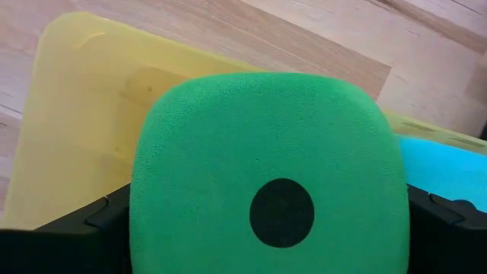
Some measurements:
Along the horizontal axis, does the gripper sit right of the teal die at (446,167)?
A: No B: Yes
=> A: No
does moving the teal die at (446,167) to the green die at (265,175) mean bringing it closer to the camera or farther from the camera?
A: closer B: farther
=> A: closer
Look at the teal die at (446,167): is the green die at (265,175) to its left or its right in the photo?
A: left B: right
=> A: left
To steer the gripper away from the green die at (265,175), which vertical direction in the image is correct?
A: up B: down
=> B: down
